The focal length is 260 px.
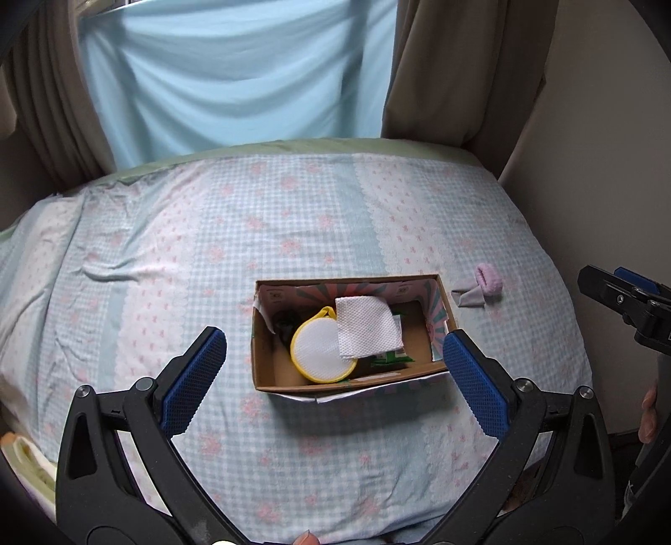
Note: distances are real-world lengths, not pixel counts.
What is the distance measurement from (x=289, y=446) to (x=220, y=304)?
298 millimetres

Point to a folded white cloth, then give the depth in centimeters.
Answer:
(367,327), 40.3 centimeters

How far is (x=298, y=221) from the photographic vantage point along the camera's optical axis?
0.606 metres

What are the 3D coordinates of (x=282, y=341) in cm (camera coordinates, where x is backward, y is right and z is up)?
(-43.9, -9.7, -15.2)

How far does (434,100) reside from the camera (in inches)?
28.80

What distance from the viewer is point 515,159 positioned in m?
0.837

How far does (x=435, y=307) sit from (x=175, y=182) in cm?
77.4

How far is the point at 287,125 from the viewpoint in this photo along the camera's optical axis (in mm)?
975

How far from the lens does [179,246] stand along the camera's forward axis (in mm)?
541

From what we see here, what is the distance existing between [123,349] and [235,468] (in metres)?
0.336

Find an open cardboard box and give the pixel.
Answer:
(348,380)

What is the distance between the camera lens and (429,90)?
2.300 feet

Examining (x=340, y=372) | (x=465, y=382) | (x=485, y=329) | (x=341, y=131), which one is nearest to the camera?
(x=465, y=382)

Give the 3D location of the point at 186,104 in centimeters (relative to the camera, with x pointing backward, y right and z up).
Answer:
(-77.7, -60.0, 61.0)

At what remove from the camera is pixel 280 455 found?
1.067ft

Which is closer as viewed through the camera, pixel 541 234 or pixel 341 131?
pixel 541 234

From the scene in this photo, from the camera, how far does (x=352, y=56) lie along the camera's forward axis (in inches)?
29.96

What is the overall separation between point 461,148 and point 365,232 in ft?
2.204

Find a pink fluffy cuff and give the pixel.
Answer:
[482, 287]

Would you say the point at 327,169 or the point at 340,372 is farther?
the point at 327,169
